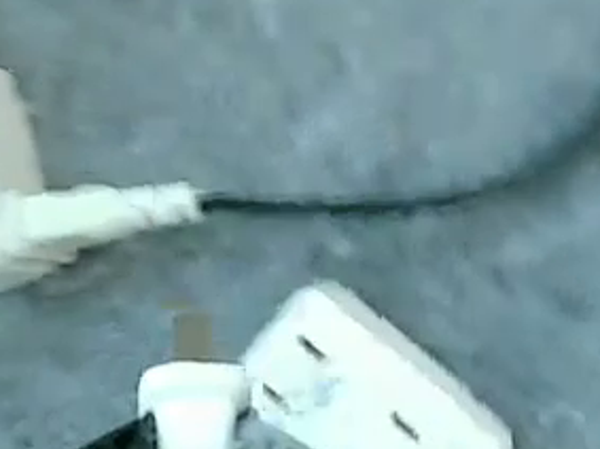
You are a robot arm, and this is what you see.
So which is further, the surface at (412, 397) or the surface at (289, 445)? The surface at (412, 397) is more distant.
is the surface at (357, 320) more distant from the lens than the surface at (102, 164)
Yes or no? no
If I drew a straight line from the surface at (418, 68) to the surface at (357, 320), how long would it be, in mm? Estimated: 53mm.
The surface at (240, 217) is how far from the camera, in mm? About 199mm.
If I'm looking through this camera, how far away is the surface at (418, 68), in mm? 194mm.
